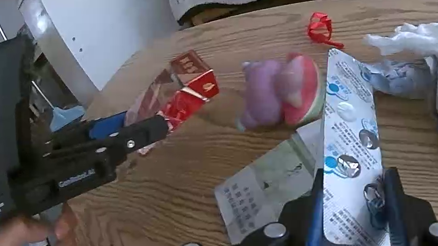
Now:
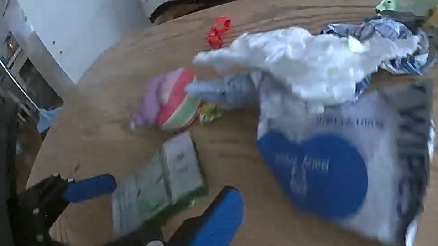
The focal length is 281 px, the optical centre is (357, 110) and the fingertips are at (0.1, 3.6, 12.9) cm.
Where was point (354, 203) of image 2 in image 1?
out of view
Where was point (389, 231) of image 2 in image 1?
out of view
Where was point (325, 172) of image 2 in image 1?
out of view
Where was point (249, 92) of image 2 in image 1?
[414, 76]
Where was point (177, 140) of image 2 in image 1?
[320, 127]
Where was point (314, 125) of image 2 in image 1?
out of view
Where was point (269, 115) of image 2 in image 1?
out of view
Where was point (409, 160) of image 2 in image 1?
out of view
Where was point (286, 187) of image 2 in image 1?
out of view
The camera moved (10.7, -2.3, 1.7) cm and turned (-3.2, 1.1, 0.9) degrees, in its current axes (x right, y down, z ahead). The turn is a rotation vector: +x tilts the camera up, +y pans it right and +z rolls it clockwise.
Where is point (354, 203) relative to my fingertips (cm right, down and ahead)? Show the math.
Same point in image 1: out of view, so can't triangulate
Depth: about 12.5 cm
Right of the camera: about -0.1 cm
Down from the camera: about 4.3 cm
Offset = (right, down, depth) - fingertips = (-0.1, 4.3, 12.5) - (0.1, 3.6, 12.9) = (-0.2, 0.7, -0.4) cm
Between the fingers? yes
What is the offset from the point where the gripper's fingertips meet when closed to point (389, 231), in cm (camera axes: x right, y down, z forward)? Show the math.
Same point in image 1: out of view, so can't triangulate
Depth: about 12.1 cm
Right of the camera: about 1.5 cm
Down from the camera: about 5.6 cm
Offset = (right, down, depth) - fingertips = (1.5, 5.6, 12.1) - (0.1, 3.6, 12.9) = (1.4, 2.0, -0.8) cm
Between the fingers? maybe
